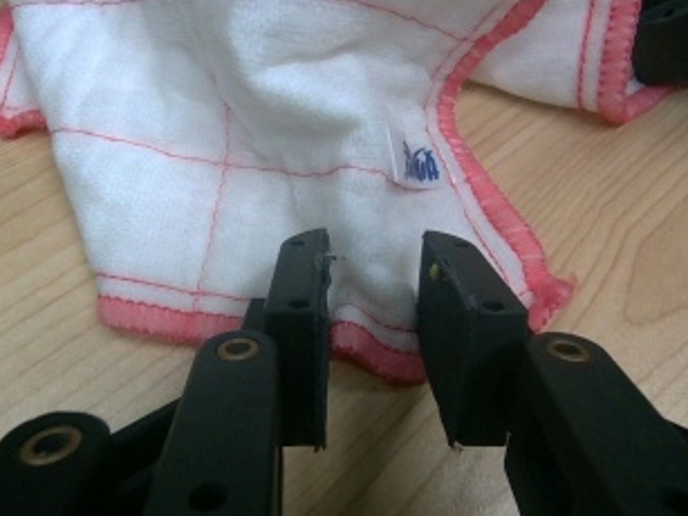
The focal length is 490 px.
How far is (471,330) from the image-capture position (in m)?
0.07

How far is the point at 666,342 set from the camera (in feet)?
0.38

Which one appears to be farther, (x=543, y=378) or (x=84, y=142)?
(x=84, y=142)

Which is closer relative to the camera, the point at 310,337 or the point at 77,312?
the point at 310,337

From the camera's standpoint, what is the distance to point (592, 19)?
131mm

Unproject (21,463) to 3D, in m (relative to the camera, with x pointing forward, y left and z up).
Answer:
(0.053, 0.036, -0.023)

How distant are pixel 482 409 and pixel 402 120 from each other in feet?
0.25

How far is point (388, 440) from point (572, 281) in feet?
0.20

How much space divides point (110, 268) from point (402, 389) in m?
0.07

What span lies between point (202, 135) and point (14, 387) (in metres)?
0.07

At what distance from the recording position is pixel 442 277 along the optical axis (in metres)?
0.08

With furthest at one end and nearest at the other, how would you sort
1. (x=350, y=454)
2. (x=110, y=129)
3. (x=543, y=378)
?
(x=110, y=129)
(x=350, y=454)
(x=543, y=378)

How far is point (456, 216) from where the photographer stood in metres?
0.12

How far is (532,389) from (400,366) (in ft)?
0.13

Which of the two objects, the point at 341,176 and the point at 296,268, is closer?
the point at 296,268

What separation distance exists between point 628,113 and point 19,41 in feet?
0.58

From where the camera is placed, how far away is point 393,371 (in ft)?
0.34

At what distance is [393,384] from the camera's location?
0.10 metres

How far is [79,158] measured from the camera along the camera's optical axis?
0.12 metres

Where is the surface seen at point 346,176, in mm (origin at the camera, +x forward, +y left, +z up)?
(107, 0, 18)

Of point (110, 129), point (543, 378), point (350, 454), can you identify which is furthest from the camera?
point (110, 129)

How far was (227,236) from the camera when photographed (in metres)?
0.12

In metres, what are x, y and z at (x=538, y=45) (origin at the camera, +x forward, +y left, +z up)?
(0.138, -0.055, 0.060)
